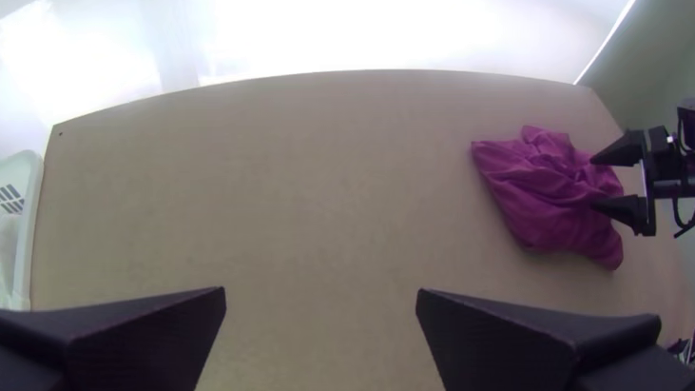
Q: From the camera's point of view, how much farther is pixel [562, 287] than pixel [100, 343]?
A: 32.3 cm
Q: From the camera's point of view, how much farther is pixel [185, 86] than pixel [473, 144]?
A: 19.7 cm
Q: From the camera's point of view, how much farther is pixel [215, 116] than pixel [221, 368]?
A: 14.3 cm
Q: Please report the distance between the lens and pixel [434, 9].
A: 65.2 cm
